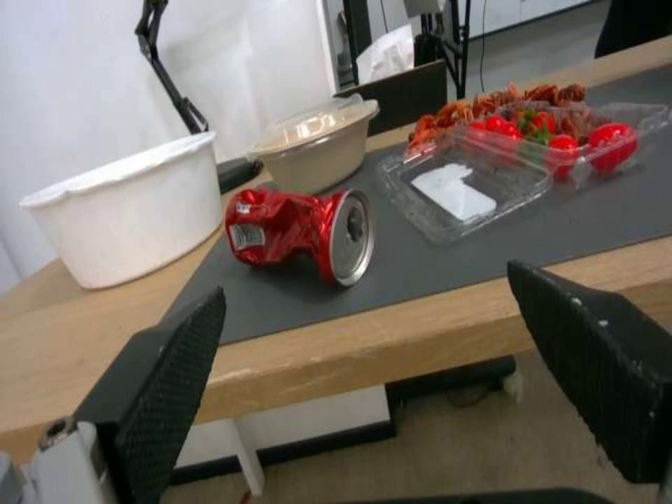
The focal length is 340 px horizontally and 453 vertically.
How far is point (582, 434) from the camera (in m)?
0.946
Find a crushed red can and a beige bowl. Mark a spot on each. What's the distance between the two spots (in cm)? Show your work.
Crushed red can: at (271, 226), depth ≈ 27.1 cm
Beige bowl: at (313, 149), depth ≈ 40.7 cm
Difference across the image ≈ 8.1 cm
Depth difference = 40.7 − 27.1 = 13.6 cm
Distance = √(difference across the image² + depth difference²) = √(8.1² + 13.6²) = 15.8 cm
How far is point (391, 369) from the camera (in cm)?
18.9
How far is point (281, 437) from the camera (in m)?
1.120
